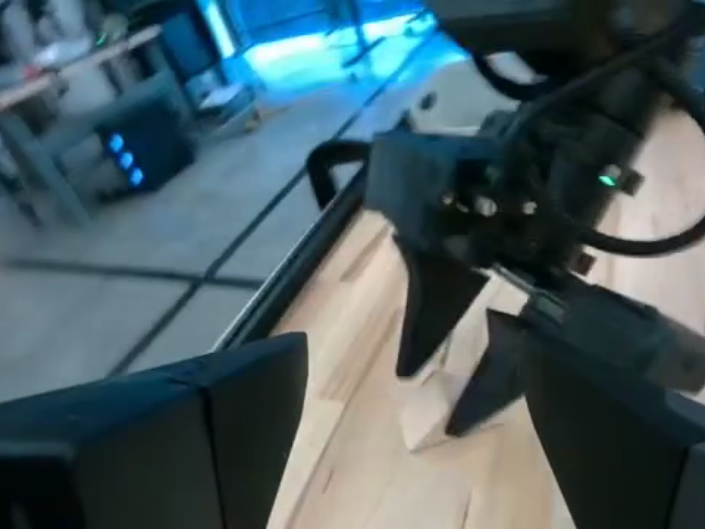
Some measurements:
1. Tell me the distance between the camera and the spot at pixel (323,118). Round it.
Around 3.3 meters.
2. Tell me the distance between the camera and the spot at pixel (345,475). Round it.
Around 0.3 meters.
3. Tell me the distance between the camera and the spot at pixel (27,203). Round it.
Around 3.3 meters.
4. Tell me the distance between the camera and the spot at pixel (303,132). Round it.
Around 3.3 meters.
5. Tell me the distance between the camera and the spot at pixel (128,218). Round it.
Around 3.0 meters.
